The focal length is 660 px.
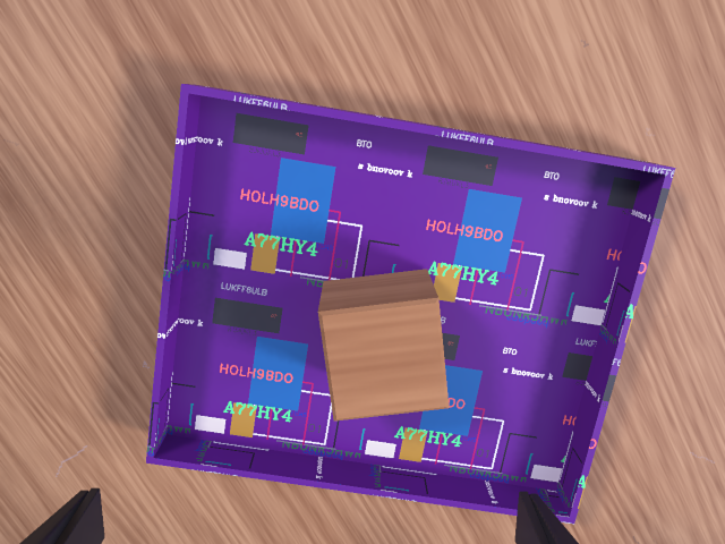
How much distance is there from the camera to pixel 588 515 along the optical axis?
11.10 inches

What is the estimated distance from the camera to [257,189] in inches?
9.55

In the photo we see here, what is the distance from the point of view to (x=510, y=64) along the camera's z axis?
0.771 feet

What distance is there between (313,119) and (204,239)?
0.060 meters

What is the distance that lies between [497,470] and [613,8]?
18.1cm

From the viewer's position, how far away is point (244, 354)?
0.850 feet

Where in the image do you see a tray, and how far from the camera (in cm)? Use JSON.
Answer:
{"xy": [385, 207], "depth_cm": 24.5}

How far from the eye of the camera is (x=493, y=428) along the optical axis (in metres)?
0.268

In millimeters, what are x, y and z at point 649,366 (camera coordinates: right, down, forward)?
(115, 38, 265)

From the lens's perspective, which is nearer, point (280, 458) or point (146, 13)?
point (146, 13)

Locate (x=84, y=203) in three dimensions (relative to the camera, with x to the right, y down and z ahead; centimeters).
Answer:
(-10.3, -2.5, 24.6)

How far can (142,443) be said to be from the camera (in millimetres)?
272

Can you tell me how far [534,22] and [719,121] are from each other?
0.078m

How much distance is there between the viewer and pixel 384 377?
0.219 meters

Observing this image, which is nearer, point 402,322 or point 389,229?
point 402,322

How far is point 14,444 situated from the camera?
27.2 cm

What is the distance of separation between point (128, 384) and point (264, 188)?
0.098m

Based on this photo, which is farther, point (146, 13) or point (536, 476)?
point (536, 476)

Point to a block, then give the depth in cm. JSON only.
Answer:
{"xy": [383, 345], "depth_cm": 21.7}
